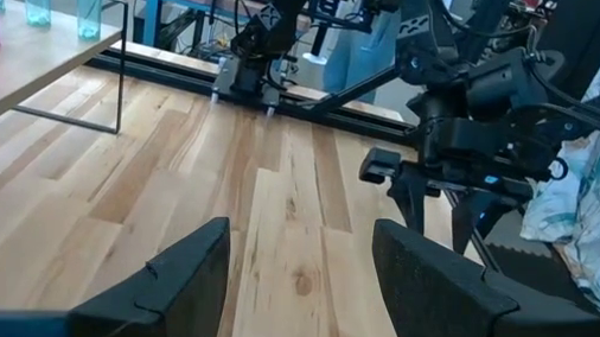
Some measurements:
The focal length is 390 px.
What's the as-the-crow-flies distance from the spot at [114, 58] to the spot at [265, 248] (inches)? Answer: 20.1 inches
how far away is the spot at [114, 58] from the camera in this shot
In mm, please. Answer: 703 millimetres
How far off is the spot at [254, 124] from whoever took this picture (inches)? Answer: 26.6 inches
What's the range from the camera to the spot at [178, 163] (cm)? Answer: 51.6 centimetres
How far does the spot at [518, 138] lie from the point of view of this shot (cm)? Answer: 43.9 centimetres
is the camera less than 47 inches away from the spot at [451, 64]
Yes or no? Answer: yes
